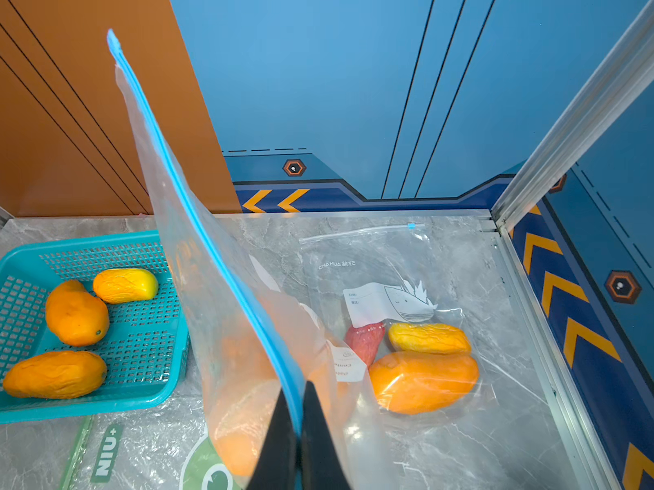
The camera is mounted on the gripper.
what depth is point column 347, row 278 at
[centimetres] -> approx. 54.5 centimetres
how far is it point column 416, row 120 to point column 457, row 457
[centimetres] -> approx. 47.8 centimetres
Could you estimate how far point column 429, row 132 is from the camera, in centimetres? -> approx. 49.7 centimetres
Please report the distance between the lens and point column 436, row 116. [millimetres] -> approx. 474 millimetres
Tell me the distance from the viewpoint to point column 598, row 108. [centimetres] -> approx. 44.2 centimetres
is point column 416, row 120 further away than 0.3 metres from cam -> yes
